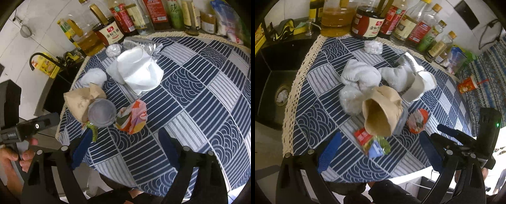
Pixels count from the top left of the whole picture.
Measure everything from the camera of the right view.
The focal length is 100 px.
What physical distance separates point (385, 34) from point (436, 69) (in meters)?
0.284

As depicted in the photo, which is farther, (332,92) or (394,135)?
(394,135)

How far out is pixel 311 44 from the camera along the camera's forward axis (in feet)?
0.664

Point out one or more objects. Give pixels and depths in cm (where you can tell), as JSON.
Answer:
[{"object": "orange wrapper", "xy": [417, 121], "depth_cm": 20.2}, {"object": "black sink", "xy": [278, 70]}, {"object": "plastic-wrapped white ball", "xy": [373, 47], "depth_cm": 24.1}, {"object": "brown paper bag", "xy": [379, 113]}, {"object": "white paper cup", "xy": [420, 88], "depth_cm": 20.1}]

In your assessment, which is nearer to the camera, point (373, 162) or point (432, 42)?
point (373, 162)

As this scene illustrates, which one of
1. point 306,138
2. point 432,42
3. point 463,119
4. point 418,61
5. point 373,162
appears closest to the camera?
point 306,138

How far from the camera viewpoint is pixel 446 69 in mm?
444

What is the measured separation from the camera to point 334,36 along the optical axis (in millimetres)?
238

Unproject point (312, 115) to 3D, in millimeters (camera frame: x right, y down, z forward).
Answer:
(-139, 22, 159)

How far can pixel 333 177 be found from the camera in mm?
135

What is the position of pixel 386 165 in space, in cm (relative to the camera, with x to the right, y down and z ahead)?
(1.2, 13.2, 18.2)

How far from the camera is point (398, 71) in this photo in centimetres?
21.6

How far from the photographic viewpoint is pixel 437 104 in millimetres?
308

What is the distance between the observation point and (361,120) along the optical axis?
0.647 ft

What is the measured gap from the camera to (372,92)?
0.139 meters

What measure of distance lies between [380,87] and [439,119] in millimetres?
247

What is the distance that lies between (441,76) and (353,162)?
0.493 metres

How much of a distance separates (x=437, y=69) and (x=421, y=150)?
0.388 meters
